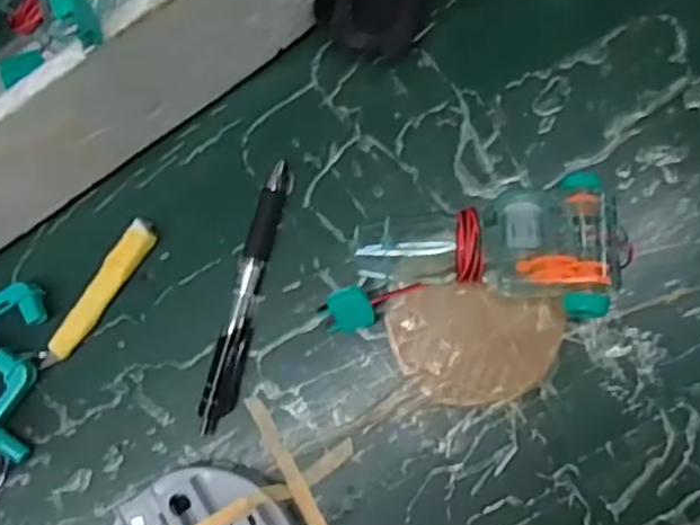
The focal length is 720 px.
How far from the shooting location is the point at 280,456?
37.0 centimetres

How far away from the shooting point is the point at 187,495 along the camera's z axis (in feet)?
1.176

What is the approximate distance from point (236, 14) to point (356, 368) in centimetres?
18.1

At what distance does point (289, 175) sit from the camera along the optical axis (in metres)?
0.386

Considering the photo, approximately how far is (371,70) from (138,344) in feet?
0.632

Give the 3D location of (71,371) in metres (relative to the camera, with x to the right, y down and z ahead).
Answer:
(-0.152, 0.059, 0.395)

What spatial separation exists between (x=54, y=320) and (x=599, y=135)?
0.303 m

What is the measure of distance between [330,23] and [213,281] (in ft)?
0.489

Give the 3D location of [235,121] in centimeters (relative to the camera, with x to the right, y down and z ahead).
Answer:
(-6.2, -7.6, 39.4)

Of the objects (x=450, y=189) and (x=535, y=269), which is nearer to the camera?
(x=535, y=269)

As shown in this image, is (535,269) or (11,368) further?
(11,368)

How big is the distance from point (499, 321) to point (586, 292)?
0.050m

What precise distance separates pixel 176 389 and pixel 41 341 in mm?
80

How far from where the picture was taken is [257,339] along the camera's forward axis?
1.250 ft

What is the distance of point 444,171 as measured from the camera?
1.222ft

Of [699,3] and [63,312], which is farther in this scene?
[63,312]

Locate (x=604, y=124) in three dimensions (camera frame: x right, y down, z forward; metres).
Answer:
(0.127, -0.069, 0.359)

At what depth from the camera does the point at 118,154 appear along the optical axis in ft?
1.258

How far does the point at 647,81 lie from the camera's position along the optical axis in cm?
35.8

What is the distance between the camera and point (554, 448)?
0.347 meters

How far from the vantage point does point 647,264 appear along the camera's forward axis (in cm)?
34.8
